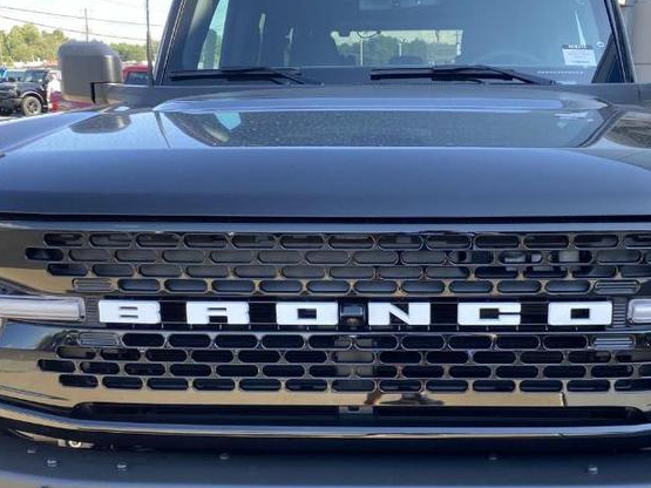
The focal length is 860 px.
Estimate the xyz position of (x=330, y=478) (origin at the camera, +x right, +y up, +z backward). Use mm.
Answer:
(8, -435, -1587)

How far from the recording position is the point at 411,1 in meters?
3.12

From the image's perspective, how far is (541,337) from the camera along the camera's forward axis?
1.59 metres

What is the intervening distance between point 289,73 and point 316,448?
5.28ft

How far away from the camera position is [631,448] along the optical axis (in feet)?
5.38

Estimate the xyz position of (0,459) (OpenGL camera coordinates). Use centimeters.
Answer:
(-63, -42, -172)

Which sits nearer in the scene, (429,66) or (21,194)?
(21,194)

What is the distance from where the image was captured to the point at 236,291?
63.8 inches

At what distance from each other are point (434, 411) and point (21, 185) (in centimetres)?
91

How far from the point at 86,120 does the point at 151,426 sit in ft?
3.05

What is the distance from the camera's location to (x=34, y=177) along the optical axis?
1749 millimetres

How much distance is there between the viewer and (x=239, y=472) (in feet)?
5.33

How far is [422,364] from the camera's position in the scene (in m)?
1.61

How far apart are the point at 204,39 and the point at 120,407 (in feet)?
5.96

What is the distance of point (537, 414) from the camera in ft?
5.37

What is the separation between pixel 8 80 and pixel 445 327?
104ft

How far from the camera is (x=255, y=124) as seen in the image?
206 centimetres

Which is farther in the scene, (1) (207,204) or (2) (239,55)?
(2) (239,55)

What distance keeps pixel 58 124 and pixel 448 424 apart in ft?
4.04

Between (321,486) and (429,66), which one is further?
(429,66)

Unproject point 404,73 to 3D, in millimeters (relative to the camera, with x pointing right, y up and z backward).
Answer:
(259, 559, -2863)
